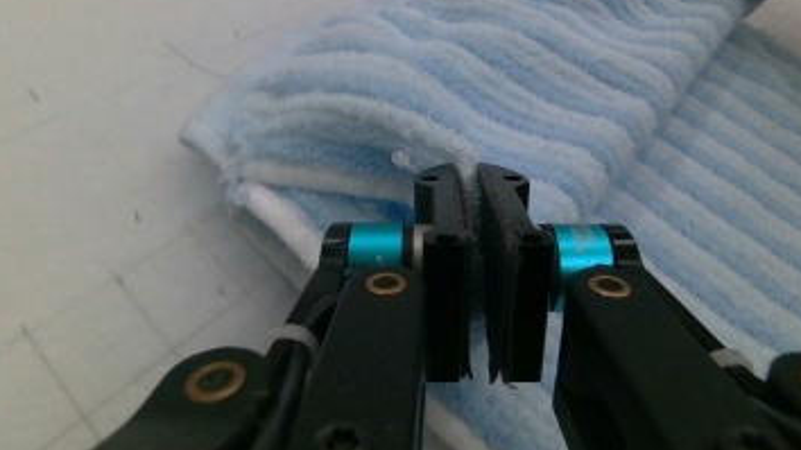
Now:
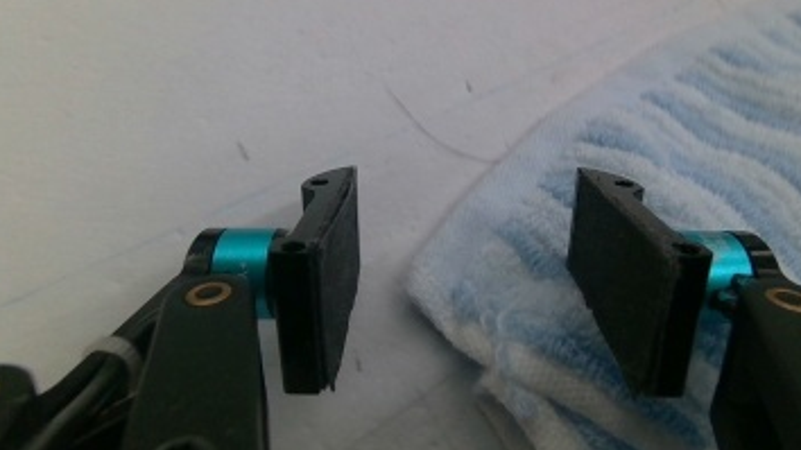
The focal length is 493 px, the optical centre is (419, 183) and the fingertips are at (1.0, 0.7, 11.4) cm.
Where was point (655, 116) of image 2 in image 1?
[382, 26]
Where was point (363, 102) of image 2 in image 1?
[141, 52]
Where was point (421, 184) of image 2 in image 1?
[193, 99]
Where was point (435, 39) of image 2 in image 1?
[207, 4]
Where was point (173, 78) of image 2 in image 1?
out of view
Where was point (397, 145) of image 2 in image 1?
[171, 77]
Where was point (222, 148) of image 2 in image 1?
[15, 94]
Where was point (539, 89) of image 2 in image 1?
[296, 28]
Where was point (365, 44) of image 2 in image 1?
[144, 12]
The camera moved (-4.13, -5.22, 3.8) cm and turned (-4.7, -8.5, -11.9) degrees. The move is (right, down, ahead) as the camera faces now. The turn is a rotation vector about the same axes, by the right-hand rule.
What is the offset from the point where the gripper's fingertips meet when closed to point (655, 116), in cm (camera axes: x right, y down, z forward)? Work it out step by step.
Match in image 1: (382, 26)
Lens distortion: small
Without the rotation = (382, 26) rotated by (4.7, 8.5, 11.9) degrees = (493, -17)
Shift in x = 493 − 655 = -162 px
Pixels from centre = 493 − 419 = 74 px
Depth = (focal length × move right − pixels from centre × move ahead) ÷ shift = (493 × (-4.13) − 74 × 3.8) ÷ (-162) = (-2036.09 − 281.2) ÷ (-162) = -2317.29 ÷ (-162) = 14.3 cm
Right of the camera = (x − centre x) × depth ÷ focal length = (655 − 419) × 14.3 ÷ 493 = 6.8 cm
Down from the camera = (y − centre y) × depth ÷ focal length = (116 − 183) × 14.3 ÷ 493 = -1.9 cm
Offset = (right, down, depth) − fingertips = (6.8, -1.9, 14.3) − (1.0, 0.7, 11.4) = (5.8, -2.6, 2.9) cm
Between the fingers? no
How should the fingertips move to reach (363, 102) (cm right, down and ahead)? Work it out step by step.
Match in image 1: (141, 52)
Lens distortion: small
Without the rotation = (141, 52) rotated by (4.7, 8.5, 11.9) degrees = (259, -28)
Shift in y = -28 − 102 = -130 px
Pixels from centre = -28 − 183 = -211 px
Depth = (focal length × move down − pixels from centre × move ahead) ÷ shift = (493 × (-5.22) − (-211) × 3.8) ÷ (-130) = (-2573.46 − (-801.8)) ÷ (-130) = -1771.66 ÷ (-130) = 13.6 cm
Right of the camera = (x − centre x) × depth ÷ focal length = (363 − 419) × 13.6 ÷ 493 = -1.5 cm
Down from the camera = (y − centre y) × depth ÷ focal length = (102 − 183) × 13.6 ÷ 493 = -2.2 cm
Offset = (right, down, depth) − fingertips = (-1.5, -2.2, 13.6) − (1.0, 0.7, 11.4) = (-2.5, -2.9, 2.2) cm
Between the fingers? no
